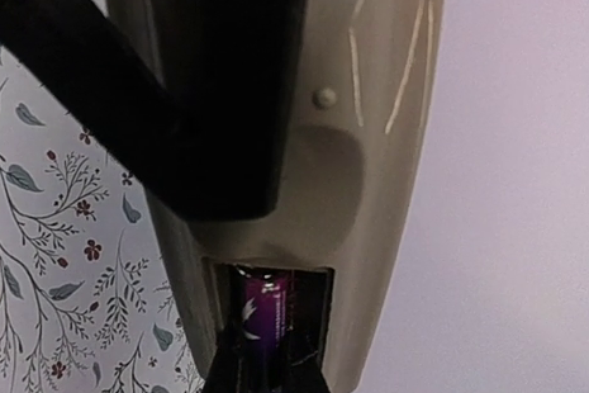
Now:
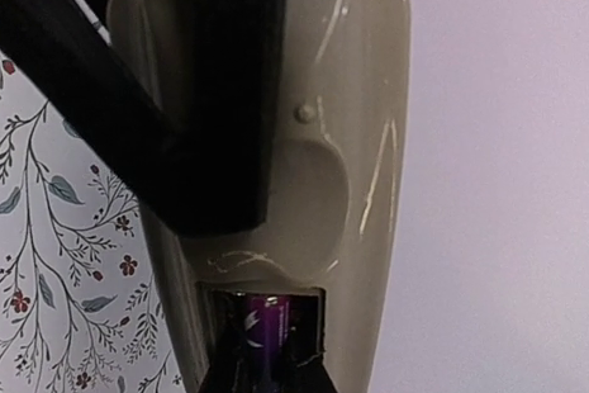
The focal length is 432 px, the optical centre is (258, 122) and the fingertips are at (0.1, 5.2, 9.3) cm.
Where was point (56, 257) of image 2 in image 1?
[19, 247]
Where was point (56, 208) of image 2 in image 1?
[15, 197]
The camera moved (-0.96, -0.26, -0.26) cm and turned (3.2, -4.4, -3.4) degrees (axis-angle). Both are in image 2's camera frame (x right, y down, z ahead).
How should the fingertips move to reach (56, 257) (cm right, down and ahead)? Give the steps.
Same point in image 1: (19, 247)
Lens distortion: too large to triangulate
Depth: about 27.9 cm
Right of the camera: about -14.7 cm
Down from the camera: about 9.8 cm
Offset = (right, down, depth) - fingertips = (-14.7, 9.8, 27.9) - (0.1, 5.2, 9.3) = (-14.8, 4.6, 18.6) cm
Would closing now pinch that exact spot? no
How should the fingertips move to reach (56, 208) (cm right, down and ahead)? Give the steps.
Same point in image 1: (15, 197)
Lens distortion: too large to triangulate
Depth: about 28.3 cm
Right of the camera: about -14.5 cm
Down from the camera: about 6.1 cm
Offset = (right, down, depth) - fingertips = (-14.5, 6.1, 28.3) - (0.1, 5.2, 9.3) = (-14.6, 0.9, 19.0) cm
Would closing now pinch that exact spot? no
